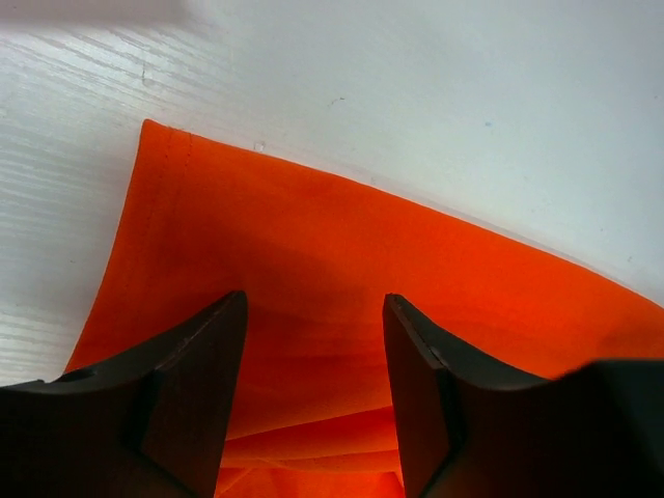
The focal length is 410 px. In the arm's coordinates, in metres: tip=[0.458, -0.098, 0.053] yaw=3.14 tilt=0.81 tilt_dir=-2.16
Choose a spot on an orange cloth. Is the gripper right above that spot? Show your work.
Orange cloth: pixel (222, 218)
Spot straight below the gripper: (290, 287)
Gap right in the picture ≈ -0.026 m
Gap up in the picture ≈ 0.030 m
Picture right, in the arm's axes = (cos(yaw), sin(yaw)) = (cos(3.14), sin(3.14)) = (-1.000, 0.002)
Picture up, in the arm's axes = (-sin(yaw), cos(yaw)) = (-0.002, -1.000)
Move = gap right × picture right + gap up × picture up = -0.026 × (-1.000, 0.002) + 0.030 × (-0.002, -1.000) = (0.026, -0.030) m
Goal = tip + move = (0.458, -0.098) + (0.026, -0.030) = (0.484, -0.128) m
Distance to move = √(0.026² + (-0.030)²) = 0.040 m
Lined up (within 0.02 m)? 0.040 ≥ 0.02, so no
